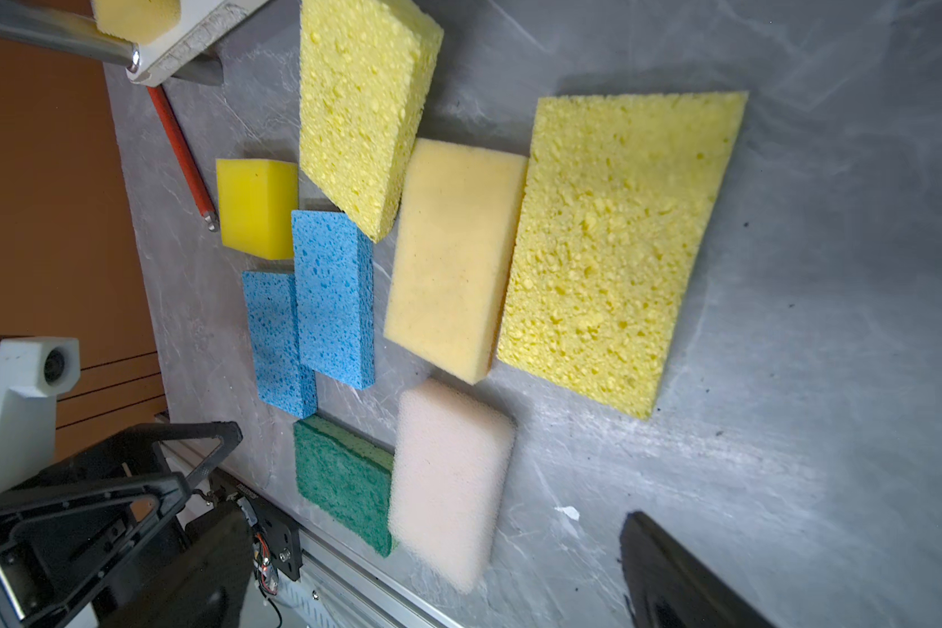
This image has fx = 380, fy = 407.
Input: If the image is read out row by row starting from the top, is the cream-pink sponge @ (453, 437) reached before the yellow foam sponge @ (630, 158)?
A: no
B: yes
Output: A: no
Input: If the arm carries something sideways from the yellow foam sponge @ (630, 158) to the cream-pink sponge @ (453, 437), which direction does it move across the picture, right or left?
A: left
B: right
Output: A: left
Input: If the robot finishes with the yellow foam sponge @ (630, 158) and moves on to the cream-pink sponge @ (453, 437), is its sideways motion in the image to the right or left?
A: left
B: right
Output: A: left
Input: Treating the picture as a map oriented with north at the top, which is further south: the yellow foam sponge @ (630, 158) or the cream-pink sponge @ (453, 437)?
A: the yellow foam sponge
B: the cream-pink sponge
Output: B: the cream-pink sponge
Input: If you set aside whichever of the yellow foam sponge @ (630, 158) and the cream-pink sponge @ (453, 437) is farther from the camera, is the yellow foam sponge @ (630, 158) what remains?
A: no
B: yes
Output: B: yes
